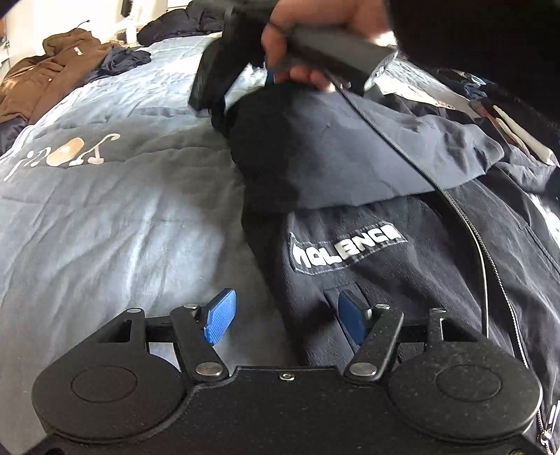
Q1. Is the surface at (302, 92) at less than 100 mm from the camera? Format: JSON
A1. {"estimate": false}

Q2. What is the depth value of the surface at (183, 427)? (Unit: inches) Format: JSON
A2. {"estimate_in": 1.6}

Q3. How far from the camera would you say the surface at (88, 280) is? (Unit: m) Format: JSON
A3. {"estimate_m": 0.151}

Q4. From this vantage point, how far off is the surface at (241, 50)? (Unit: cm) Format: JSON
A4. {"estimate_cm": 19.7}

